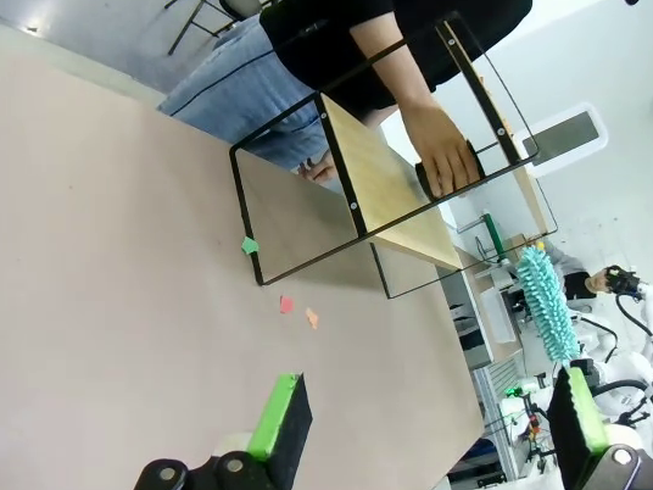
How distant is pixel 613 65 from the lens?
226.9cm

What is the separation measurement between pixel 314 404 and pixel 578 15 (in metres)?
2.434

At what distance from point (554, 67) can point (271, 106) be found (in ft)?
7.535

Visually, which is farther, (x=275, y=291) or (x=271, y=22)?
(x=271, y=22)

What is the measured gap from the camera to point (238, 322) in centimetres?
49.8

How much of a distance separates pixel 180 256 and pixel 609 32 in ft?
8.927

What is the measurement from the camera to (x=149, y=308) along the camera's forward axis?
0.394 metres

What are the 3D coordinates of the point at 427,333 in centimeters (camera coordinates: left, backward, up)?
(-24.6, -104.5, -21.4)

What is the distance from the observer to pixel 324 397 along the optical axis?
1.908 ft

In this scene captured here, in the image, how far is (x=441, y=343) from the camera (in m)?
1.108

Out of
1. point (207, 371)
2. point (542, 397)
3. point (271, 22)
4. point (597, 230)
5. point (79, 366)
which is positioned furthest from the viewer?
point (597, 230)

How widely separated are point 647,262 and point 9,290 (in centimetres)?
349.8

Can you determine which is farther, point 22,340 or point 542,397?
point 542,397

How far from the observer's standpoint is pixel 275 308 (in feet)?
1.867

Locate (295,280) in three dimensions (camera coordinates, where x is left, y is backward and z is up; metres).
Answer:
(0.045, -0.640, -0.052)

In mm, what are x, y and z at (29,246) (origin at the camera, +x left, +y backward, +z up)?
(243, -305, 0)

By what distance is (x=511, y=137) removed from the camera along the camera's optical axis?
41.3 centimetres

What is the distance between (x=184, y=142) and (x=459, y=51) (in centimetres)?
35.6

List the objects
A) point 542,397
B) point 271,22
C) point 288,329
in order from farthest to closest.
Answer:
point 542,397
point 271,22
point 288,329

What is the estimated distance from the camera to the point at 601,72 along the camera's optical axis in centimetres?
234.4

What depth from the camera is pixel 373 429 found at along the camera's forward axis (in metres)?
0.651

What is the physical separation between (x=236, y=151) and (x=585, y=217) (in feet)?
10.334

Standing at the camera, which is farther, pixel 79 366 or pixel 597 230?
pixel 597 230
